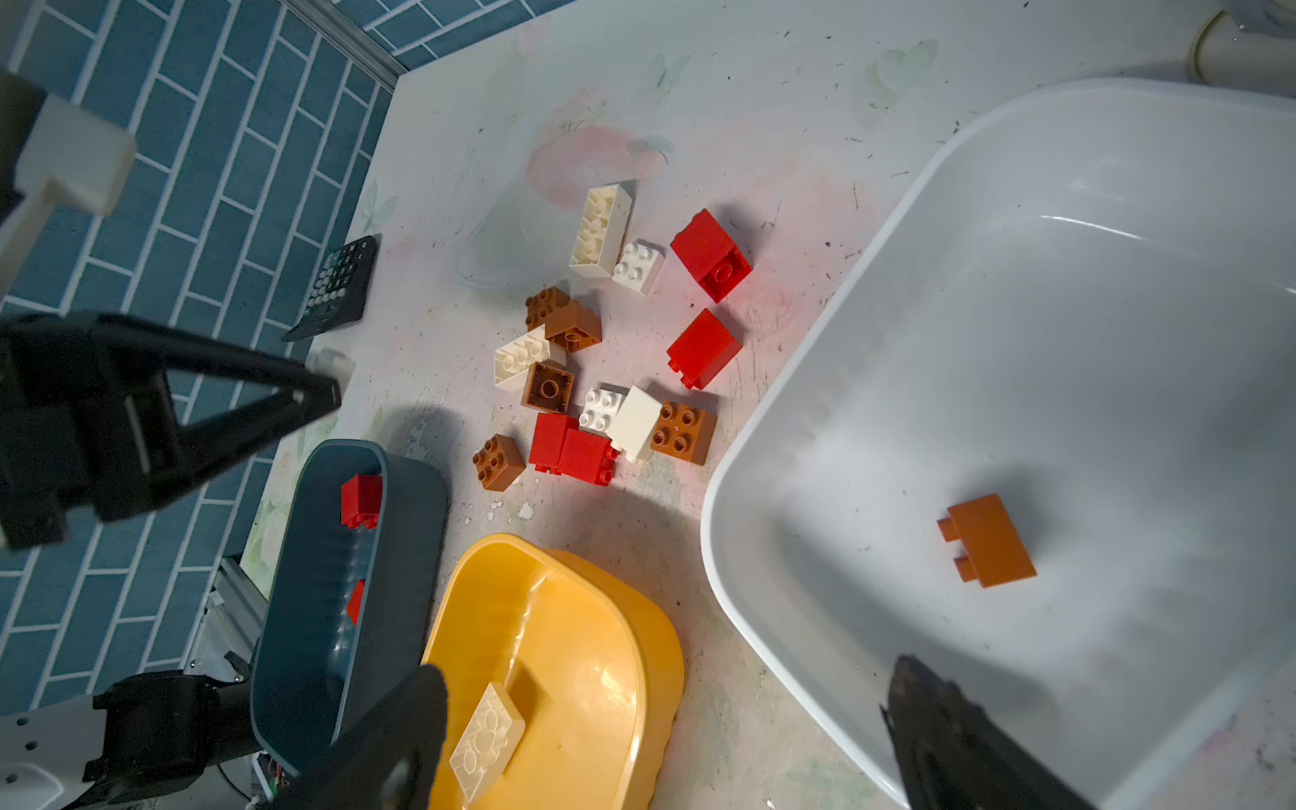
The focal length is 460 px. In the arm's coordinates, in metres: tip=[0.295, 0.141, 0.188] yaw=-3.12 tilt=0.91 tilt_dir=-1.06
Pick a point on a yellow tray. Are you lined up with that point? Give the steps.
Yellow tray: pixel (542, 626)
Where the gripper would land if lowered vertically: (828, 615)
Offset right in the image ≈ -0.201 m
Offset up in the image ≈ -0.013 m
Image right, in the arm's axes = (cos(yaw), sin(yaw)) = (cos(-3.12), sin(-3.12)) = (-1.000, -0.022)
Image up, in the arm's axes = (-sin(yaw), cos(yaw)) = (0.022, -1.000)
Move = offset right · image right + offset up · image up = -0.201 · (-1.000, -0.022) + (-0.013) · (0.022, -1.000) = (0.201, 0.017) m
Goal = tip + move = (0.295, 0.141) + (0.201, 0.017) = (0.496, 0.158) m
Length of the move = √(0.201² + 0.017²) = 0.202 m
Lined up (within 0.02 m)? 0.202 ≥ 0.02, so no
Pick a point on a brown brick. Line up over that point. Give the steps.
Brown brick: pixel (686, 426)
Where the gripper would land if lowered vertically: (828, 615)
Offset right in the image ≈ -0.070 m
Offset up in the image ≈ 0.104 m
Image right, in the arm's axes = (cos(yaw), sin(yaw)) = (cos(-3.12), sin(-3.12)) = (-1.000, -0.022)
Image up, in the arm's axes = (-sin(yaw), cos(yaw)) = (0.022, -1.000)
Move = offset right · image right + offset up · image up = -0.070 · (-1.000, -0.022) + 0.104 · (0.022, -1.000) = (0.072, -0.102) m
Goal = tip + move = (0.295, 0.141) + (0.072, -0.102) = (0.367, 0.039) m
Length of the move = √(0.072² + (-0.102)²) = 0.125 m
Already lined up (within 0.02 m)? 0.125 ≥ 0.02, so no
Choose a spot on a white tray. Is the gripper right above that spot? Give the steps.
White tray: pixel (1050, 344)
Where the gripper would land if lowered vertically: (828, 615)
Offset right in the image ≈ 0.115 m
Offset up in the image ≈ 0.115 m
Image right, in the arm's axes = (cos(yaw), sin(yaw)) = (cos(-3.12), sin(-3.12)) = (-1.000, -0.022)
Image up, in the arm's axes = (-sin(yaw), cos(yaw)) = (0.022, -1.000)
Move = offset right · image right + offset up · image up = 0.115 · (-1.000, -0.022) + 0.115 · (0.022, -1.000) = (-0.112, -0.118) m
Goal = tip + move = (0.295, 0.141) + (-0.112, -0.118) = (0.183, 0.023) m
Length of the move = √((-0.112)² + (-0.118)²) = 0.163 m
Lined up (within 0.02 m)? 0.163 ≥ 0.02, so no
